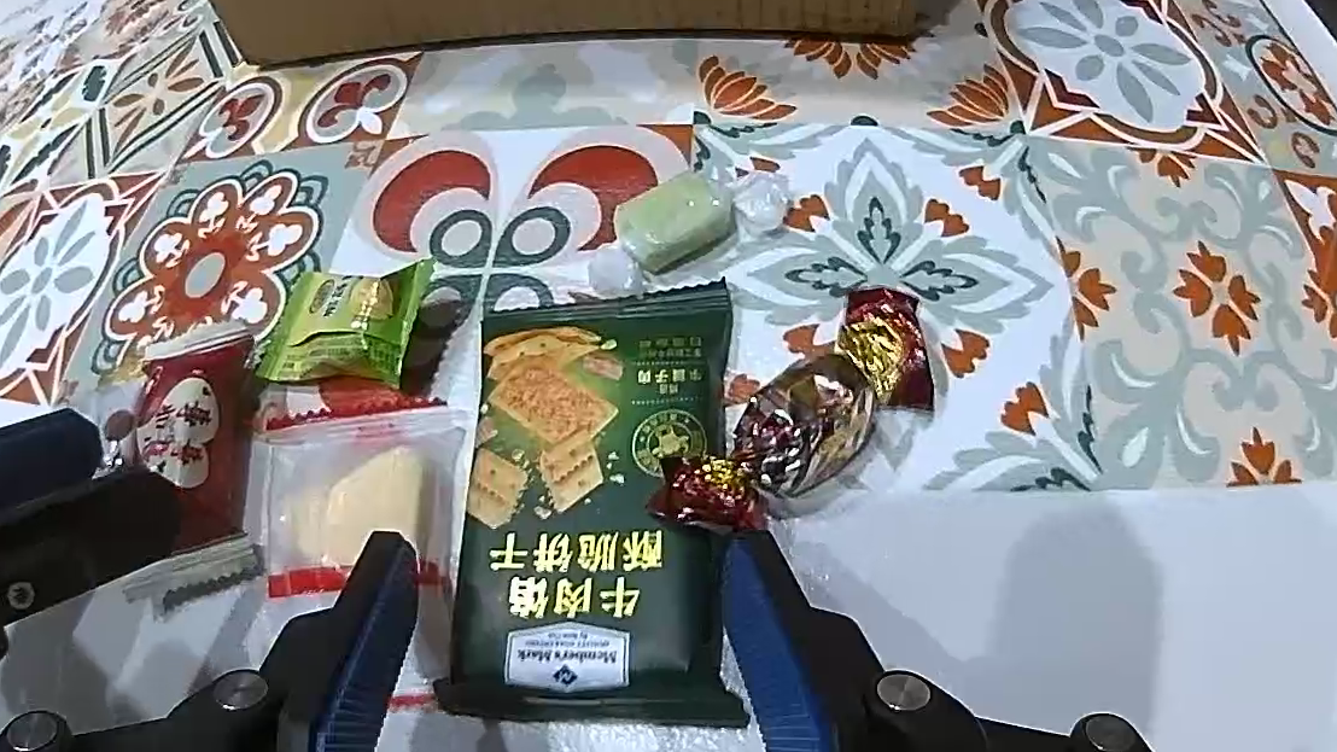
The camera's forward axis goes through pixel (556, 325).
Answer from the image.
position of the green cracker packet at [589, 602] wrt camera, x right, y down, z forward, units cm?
(0.3, 4.2, 11.9)
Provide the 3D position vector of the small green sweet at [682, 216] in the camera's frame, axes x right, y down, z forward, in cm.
(2.5, -2.9, 16.2)
